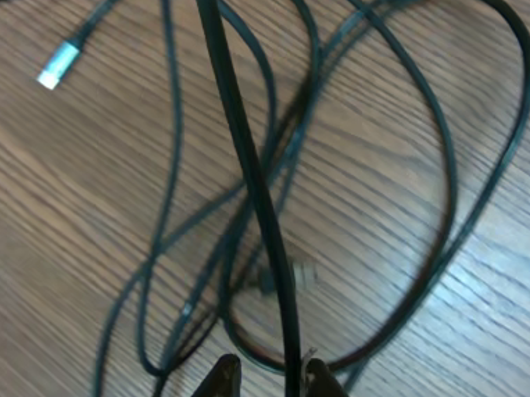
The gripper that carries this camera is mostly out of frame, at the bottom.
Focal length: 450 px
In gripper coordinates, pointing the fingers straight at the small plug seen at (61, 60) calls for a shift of 124 mm left and 40 mm up.
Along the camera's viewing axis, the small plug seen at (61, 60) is 261 mm out.
